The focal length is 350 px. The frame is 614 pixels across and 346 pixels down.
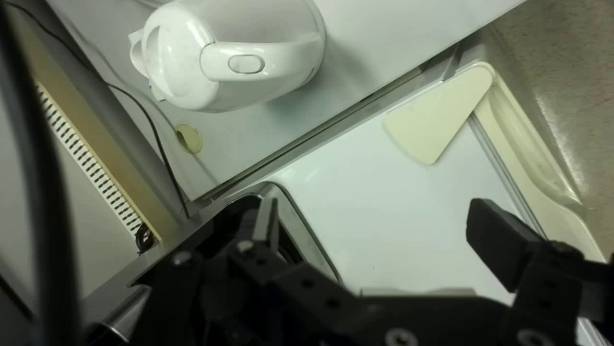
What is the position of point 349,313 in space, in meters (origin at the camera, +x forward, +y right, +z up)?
(0.081, 0.010, -0.032)

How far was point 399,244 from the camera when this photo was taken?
54.2cm

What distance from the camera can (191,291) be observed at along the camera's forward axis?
93mm

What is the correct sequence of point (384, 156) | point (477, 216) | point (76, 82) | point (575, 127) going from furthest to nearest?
point (575, 127) → point (76, 82) → point (384, 156) → point (477, 216)

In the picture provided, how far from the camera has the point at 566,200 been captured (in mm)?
423

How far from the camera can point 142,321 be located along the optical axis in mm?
83

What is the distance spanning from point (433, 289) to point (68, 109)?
2.339 ft

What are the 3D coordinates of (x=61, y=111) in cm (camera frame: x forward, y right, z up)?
(63.8, -44.5, 11.4)

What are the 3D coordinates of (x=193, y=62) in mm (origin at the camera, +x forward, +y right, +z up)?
(385, -125, 122)

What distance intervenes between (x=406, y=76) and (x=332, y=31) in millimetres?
143

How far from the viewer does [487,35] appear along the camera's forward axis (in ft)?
1.706

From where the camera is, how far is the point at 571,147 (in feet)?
4.134

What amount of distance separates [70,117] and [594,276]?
29.94 inches

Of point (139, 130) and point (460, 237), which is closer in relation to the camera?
point (460, 237)

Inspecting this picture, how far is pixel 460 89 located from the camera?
0.395 metres

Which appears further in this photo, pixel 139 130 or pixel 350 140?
pixel 139 130

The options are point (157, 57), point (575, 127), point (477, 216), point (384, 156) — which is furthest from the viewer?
point (575, 127)

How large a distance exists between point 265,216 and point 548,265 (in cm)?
9.6

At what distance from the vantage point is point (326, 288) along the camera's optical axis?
8.9cm

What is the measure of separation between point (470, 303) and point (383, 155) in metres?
0.406

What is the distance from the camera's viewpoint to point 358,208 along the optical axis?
0.544 m

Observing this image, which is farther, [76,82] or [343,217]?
[76,82]

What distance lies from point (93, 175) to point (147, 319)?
0.678 meters
